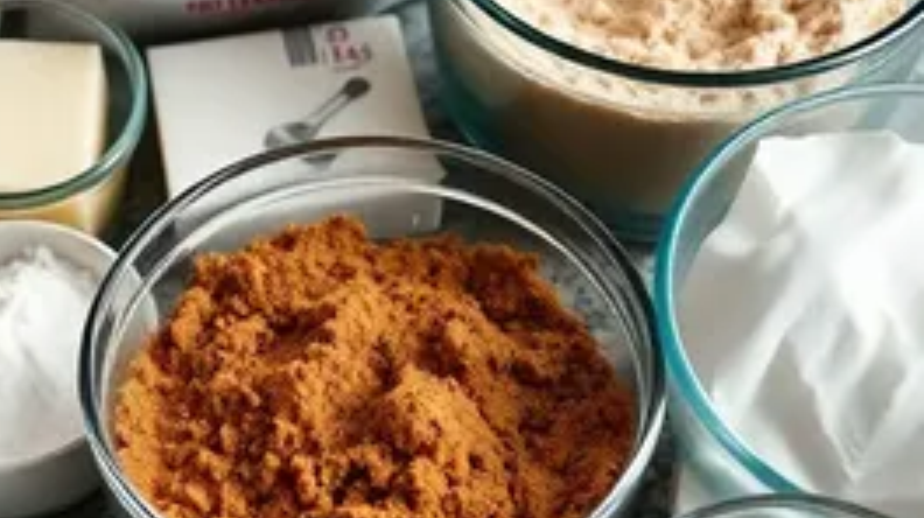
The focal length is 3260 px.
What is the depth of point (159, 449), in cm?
73.2
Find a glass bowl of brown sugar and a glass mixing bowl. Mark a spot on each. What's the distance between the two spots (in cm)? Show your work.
Glass bowl of brown sugar: pixel (369, 404), depth ≈ 72.9 cm
Glass mixing bowl: pixel (390, 215), depth ≈ 78.8 cm
Offset in the image plane ≈ 4.5 cm
Depth offset = 78.8 − 72.9 = 5.9 cm
Total distance = √(offset in the image plane² + depth offset²) = √(4.5² + 5.9²) = 7.4 cm
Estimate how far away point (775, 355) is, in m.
0.718
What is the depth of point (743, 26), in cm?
77.6
